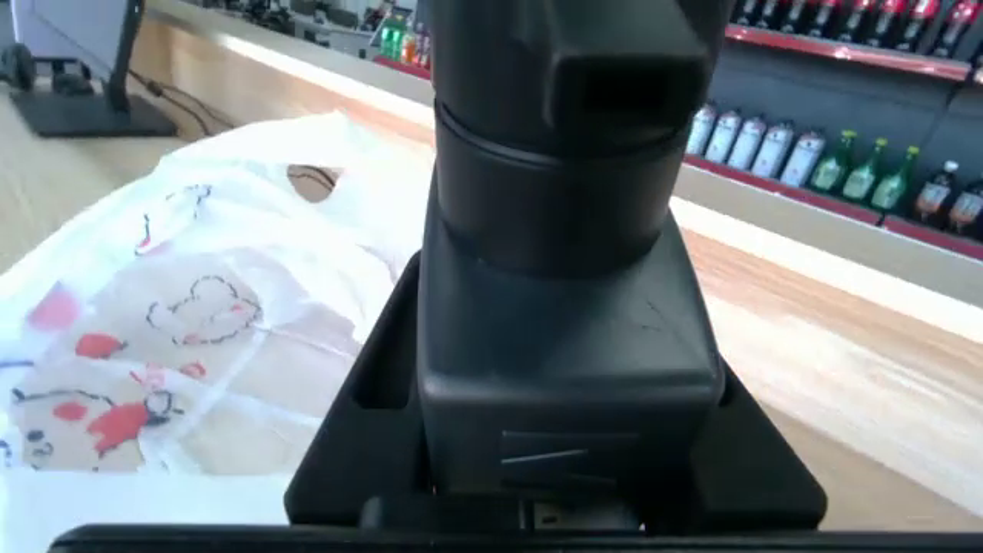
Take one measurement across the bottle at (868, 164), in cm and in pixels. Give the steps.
True size ≈ 20.9 cm
Opposite edges: (851, 200), (881, 139)
Size in the image = sqrt((881 - 851)^2 + (200 - 139)^2) = 68 px
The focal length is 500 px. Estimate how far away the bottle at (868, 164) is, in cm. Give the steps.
Distance = focal length * true size / size in the image = 500 * 20.9 / 68 = 153.7 cm
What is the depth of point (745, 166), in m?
1.759
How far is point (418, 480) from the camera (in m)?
0.073
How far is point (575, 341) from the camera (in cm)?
6.8
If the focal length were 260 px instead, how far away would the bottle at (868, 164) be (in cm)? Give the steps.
Distance = focal length * true size / size in the image = 260 * 20.9 / 68 = 79.9 cm
